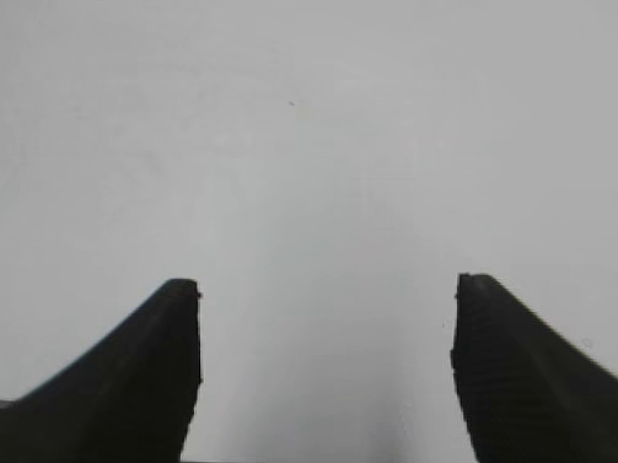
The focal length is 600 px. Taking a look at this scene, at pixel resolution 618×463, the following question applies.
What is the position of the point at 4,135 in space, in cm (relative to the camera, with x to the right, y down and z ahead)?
(-21.2, -6.7, 43.1)

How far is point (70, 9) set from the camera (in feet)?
1.662

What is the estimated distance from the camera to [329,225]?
41.2 centimetres

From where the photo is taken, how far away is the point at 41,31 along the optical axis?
490 mm

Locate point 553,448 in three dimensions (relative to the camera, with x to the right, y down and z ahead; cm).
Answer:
(3.1, 2.7, 7.6)

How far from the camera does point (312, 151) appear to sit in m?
0.446

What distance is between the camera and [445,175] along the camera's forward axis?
1.459 feet

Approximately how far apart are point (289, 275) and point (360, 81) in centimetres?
19.2

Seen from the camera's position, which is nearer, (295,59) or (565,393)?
(565,393)

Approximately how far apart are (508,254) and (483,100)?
0.489 feet

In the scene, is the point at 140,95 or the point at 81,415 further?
the point at 140,95

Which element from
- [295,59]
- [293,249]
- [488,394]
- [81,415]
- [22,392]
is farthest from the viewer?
[295,59]

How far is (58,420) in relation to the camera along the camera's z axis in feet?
0.248

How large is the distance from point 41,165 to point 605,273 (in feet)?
1.285

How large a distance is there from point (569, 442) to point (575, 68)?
0.526 m

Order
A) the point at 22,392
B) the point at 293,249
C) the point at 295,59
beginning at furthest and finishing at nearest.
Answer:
the point at 295,59
the point at 293,249
the point at 22,392

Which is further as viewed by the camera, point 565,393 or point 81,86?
point 81,86

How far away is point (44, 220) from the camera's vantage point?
39.6 centimetres

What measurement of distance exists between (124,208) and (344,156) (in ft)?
0.521

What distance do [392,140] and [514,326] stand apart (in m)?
0.374

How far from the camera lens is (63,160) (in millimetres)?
423

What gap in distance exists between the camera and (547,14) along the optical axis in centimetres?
56.3

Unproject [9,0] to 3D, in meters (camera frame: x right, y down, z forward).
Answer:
(-0.248, -0.192, 0.506)
